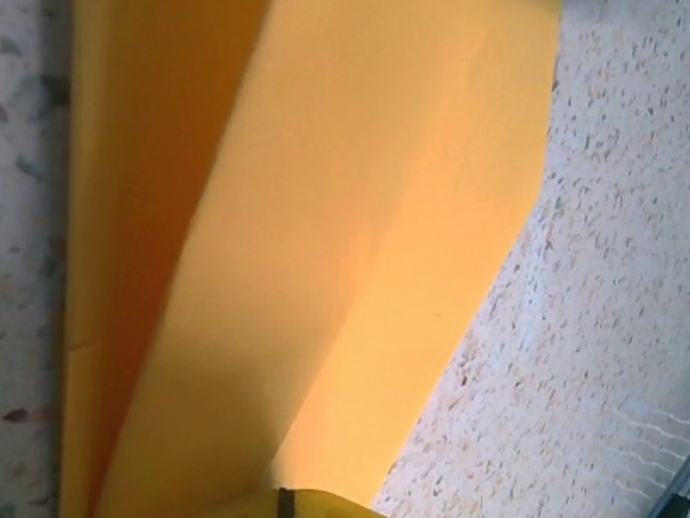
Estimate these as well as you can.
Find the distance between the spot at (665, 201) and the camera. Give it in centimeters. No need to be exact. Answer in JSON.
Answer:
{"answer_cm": 22}
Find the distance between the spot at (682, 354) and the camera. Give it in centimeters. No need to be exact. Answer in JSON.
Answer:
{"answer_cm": 32}
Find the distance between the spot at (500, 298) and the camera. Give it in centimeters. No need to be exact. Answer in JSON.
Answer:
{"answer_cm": 14}
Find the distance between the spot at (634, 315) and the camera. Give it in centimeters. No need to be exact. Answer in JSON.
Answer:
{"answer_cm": 23}
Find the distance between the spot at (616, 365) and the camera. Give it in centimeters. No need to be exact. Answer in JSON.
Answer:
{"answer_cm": 23}
